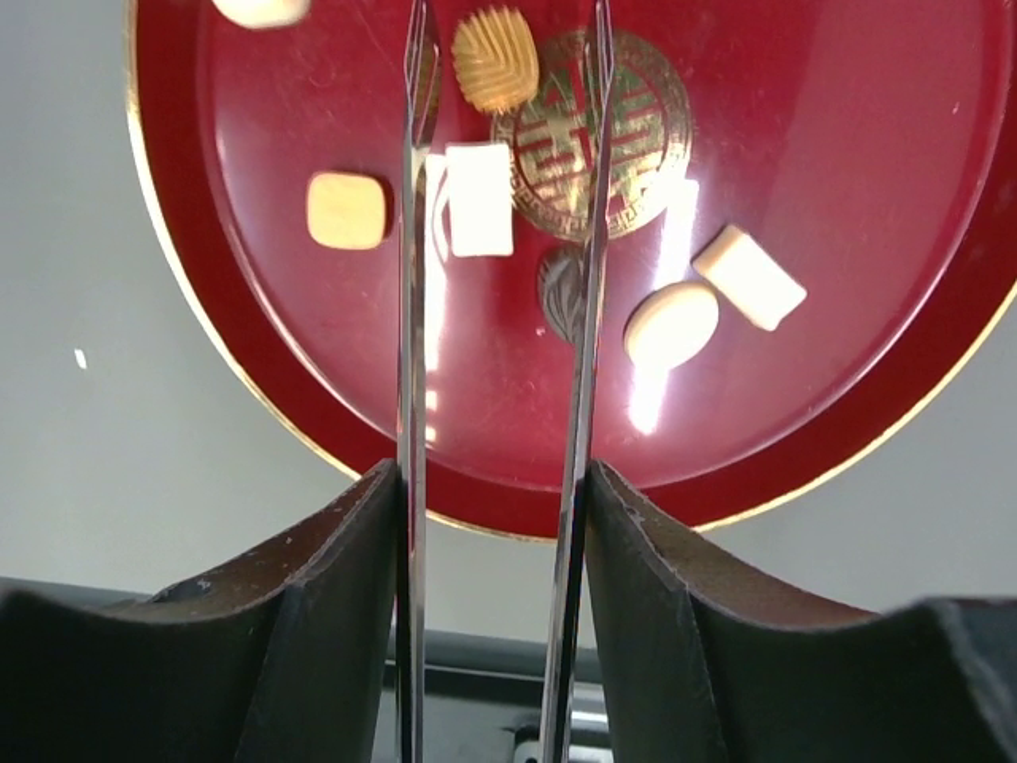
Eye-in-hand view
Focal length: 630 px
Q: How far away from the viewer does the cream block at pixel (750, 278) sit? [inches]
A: Its depth is about 8.7 inches.
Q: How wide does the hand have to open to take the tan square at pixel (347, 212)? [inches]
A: Just about 1.1 inches.
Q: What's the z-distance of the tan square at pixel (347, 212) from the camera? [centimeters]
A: Looks like 22.1 centimeters.
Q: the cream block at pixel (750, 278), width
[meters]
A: Approximately 0.020 meters.
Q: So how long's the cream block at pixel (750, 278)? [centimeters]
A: Estimated 3.8 centimeters.
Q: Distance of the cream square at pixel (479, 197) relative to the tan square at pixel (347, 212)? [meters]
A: Roughly 0.048 meters in a straight line.
